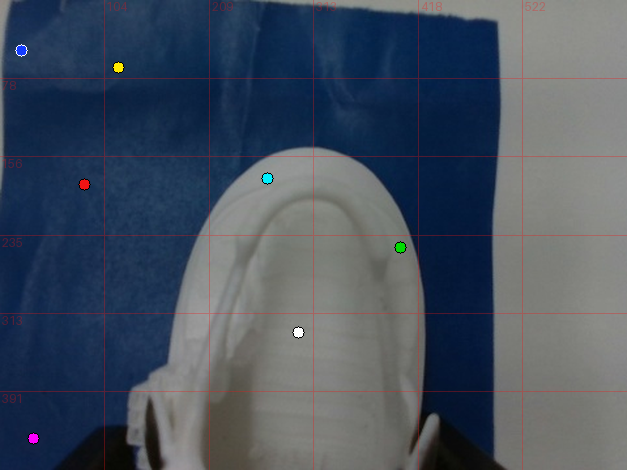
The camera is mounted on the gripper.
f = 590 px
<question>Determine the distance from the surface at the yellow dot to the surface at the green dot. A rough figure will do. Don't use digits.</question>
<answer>Three inches.</answer>
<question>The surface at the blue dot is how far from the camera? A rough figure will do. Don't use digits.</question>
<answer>Six inches.</answer>
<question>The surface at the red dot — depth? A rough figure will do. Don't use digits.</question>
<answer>Six inches.</answer>
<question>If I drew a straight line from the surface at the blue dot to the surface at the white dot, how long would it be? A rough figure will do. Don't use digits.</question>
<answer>Four inches.</answer>
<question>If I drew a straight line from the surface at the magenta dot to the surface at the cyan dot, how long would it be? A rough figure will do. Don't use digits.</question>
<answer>Three inches.</answer>
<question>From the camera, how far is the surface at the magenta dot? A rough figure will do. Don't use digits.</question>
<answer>Six inches.</answer>
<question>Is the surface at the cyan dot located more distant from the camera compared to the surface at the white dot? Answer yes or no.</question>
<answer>Yes.</answer>
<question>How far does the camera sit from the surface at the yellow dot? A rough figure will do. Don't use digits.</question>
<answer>Six inches.</answer>
